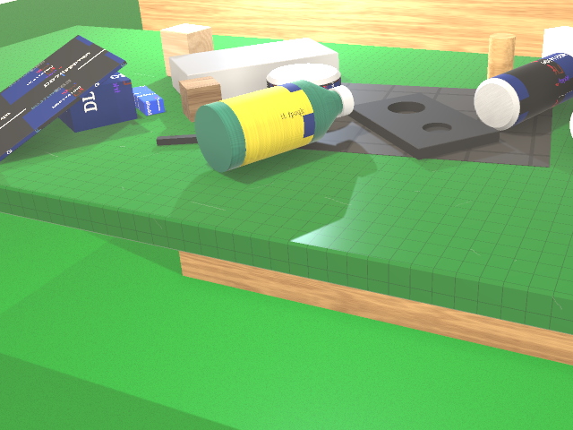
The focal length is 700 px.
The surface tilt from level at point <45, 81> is 27 degrees.
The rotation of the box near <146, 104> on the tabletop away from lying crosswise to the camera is 62 degrees.
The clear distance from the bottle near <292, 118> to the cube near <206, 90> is 0.10 meters.
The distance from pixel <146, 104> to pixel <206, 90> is 0.08 meters.
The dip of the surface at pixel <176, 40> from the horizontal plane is 90 degrees.
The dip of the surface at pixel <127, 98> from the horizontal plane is 90 degrees.
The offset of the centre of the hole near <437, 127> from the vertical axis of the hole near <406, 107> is 0.07 meters.
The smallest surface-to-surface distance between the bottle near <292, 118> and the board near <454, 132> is 0.02 meters.
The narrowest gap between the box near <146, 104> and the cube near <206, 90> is 0.02 meters.
